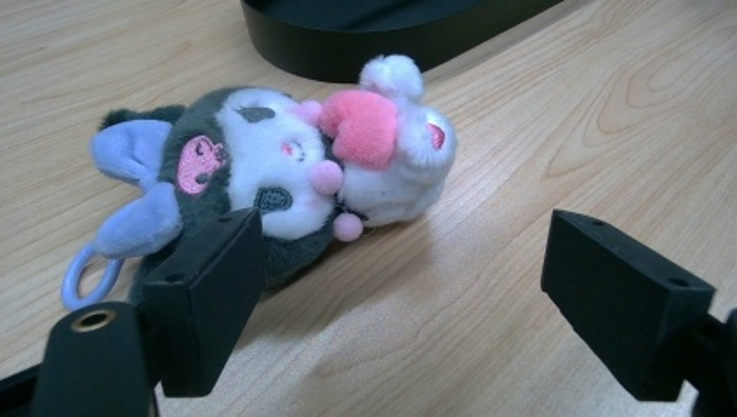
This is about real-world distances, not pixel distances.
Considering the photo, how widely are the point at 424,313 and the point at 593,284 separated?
66mm

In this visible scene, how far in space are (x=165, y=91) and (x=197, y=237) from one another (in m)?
0.17

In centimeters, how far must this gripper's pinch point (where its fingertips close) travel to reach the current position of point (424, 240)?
4.0

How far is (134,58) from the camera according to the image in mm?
237

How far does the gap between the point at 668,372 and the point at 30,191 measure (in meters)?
0.23

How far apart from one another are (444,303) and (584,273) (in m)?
0.06

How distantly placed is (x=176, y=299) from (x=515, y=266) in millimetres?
119

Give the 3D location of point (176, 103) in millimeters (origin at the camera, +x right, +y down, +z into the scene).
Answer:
(-107, -59, 208)

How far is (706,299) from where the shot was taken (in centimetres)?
6.0

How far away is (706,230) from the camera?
0.495 feet

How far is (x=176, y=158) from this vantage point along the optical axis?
119mm

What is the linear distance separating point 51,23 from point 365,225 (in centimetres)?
29.4

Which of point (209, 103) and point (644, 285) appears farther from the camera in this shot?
point (209, 103)

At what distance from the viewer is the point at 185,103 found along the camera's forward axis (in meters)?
0.21

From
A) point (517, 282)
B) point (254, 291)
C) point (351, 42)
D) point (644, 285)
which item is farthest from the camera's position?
point (351, 42)

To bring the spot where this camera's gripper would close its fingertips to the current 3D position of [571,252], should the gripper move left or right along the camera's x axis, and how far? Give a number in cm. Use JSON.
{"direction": "right", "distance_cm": 3.5}

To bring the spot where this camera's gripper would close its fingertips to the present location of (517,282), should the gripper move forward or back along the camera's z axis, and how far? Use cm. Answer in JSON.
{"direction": "forward", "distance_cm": 2.6}

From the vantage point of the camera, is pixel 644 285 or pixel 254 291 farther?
pixel 254 291

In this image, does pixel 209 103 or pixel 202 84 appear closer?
pixel 209 103

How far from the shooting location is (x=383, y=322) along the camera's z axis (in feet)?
0.43

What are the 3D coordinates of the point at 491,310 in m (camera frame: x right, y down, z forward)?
(0.043, 0.036, 0.133)

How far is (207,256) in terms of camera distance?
72 mm

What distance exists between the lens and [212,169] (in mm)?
113

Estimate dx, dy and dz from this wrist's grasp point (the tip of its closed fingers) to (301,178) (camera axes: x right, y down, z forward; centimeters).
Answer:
(-3.0, -1.7, 0.2)

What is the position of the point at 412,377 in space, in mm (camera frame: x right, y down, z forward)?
(14, 54, 120)

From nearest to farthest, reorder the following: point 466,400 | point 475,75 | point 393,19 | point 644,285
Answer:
point 644,285 < point 466,400 < point 475,75 < point 393,19

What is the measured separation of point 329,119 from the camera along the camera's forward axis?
12.2cm
